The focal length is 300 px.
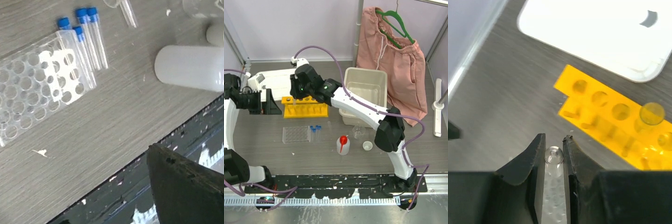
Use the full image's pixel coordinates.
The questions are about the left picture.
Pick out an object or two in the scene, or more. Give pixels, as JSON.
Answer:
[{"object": "clear grid rack", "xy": [29, 83]}]

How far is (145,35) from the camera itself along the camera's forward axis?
0.443 m

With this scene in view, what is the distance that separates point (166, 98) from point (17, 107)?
0.263 metres

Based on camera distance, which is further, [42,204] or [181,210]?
[42,204]

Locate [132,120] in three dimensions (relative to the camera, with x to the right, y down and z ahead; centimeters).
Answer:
(2.9, 1.3, 46.2)

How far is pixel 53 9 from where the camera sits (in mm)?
339

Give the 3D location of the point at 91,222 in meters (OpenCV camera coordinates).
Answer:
(-0.032, 0.167, 0.450)

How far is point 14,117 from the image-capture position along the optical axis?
0.319m

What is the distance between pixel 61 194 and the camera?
40.4 cm

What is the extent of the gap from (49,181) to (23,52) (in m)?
0.174

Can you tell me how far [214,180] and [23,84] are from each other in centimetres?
26.7

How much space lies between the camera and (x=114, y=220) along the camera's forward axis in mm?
479

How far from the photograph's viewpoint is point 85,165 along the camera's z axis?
421 millimetres

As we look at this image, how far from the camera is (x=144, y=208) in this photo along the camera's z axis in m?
0.519

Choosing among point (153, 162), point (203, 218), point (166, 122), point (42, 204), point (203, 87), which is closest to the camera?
point (203, 218)

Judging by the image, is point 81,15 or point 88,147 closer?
point 81,15

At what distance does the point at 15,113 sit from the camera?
1.053 ft

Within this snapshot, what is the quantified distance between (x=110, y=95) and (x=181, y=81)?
10.3 centimetres
